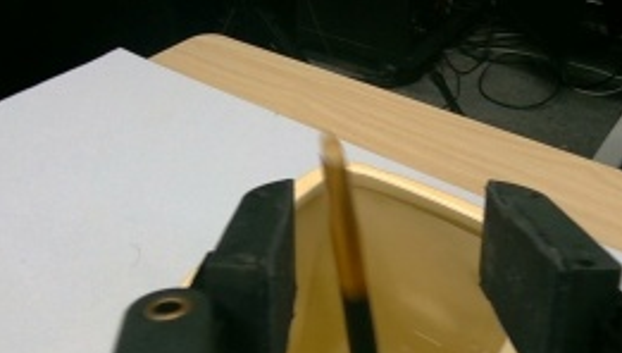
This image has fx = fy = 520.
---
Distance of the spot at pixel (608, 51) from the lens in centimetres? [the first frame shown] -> 177.3 centimetres
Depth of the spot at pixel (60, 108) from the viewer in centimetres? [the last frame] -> 43.5 centimetres
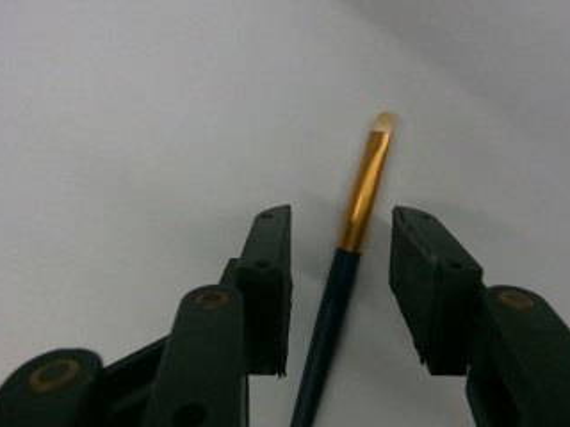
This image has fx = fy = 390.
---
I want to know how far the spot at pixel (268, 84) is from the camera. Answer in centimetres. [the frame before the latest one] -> 48.5 centimetres
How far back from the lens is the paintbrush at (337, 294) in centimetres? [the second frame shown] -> 11.4 centimetres
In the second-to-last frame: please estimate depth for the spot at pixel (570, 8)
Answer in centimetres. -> 177.6 centimetres
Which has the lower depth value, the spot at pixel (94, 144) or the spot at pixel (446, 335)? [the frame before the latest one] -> the spot at pixel (446, 335)
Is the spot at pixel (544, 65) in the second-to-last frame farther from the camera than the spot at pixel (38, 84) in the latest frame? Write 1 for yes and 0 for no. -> 1
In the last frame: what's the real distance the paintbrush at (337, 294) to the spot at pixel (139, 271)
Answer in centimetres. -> 6.3 centimetres
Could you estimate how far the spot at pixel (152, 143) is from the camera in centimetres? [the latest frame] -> 12.0 centimetres
